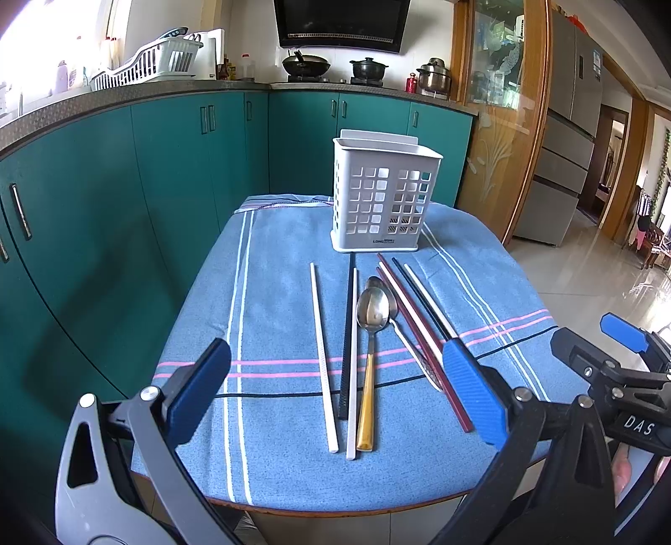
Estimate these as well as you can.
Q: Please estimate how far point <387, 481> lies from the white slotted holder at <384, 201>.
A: 33 centimetres
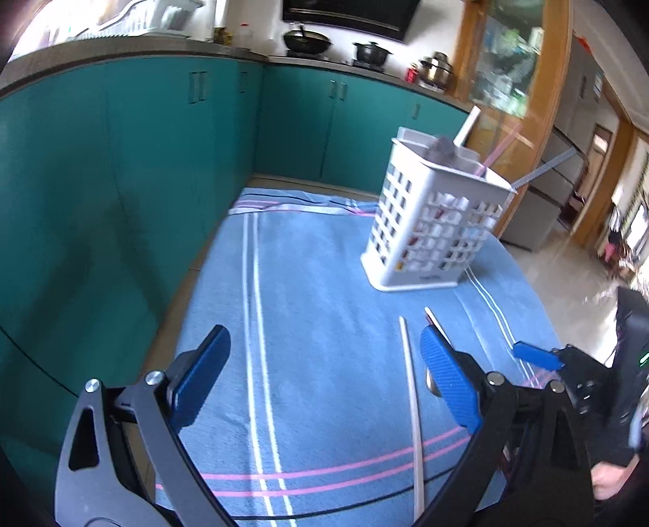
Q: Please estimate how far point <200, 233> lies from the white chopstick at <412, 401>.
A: 91 centimetres
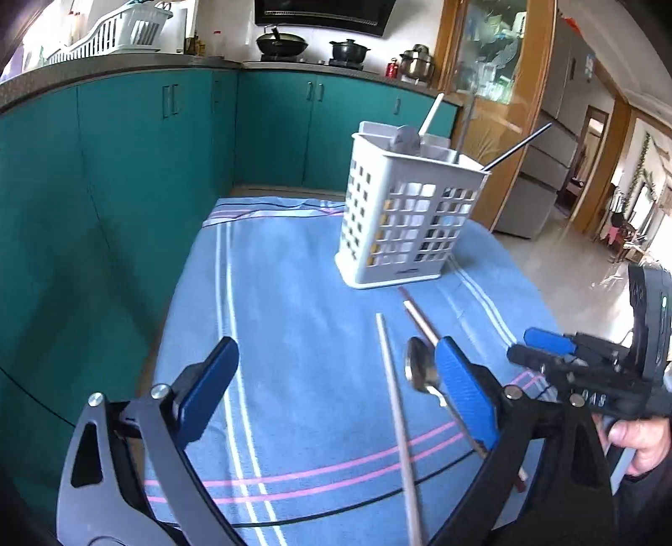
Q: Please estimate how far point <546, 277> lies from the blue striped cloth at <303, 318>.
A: 187 centimetres
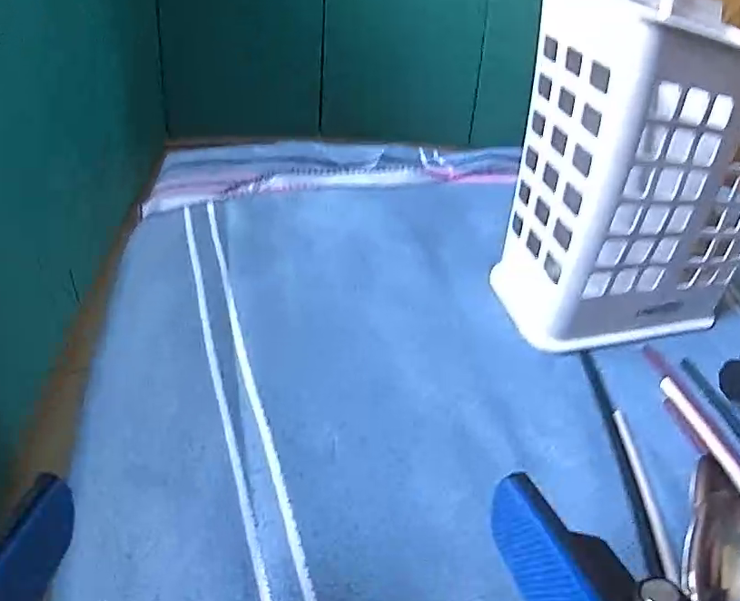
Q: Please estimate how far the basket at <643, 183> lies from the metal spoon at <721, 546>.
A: 14 centimetres
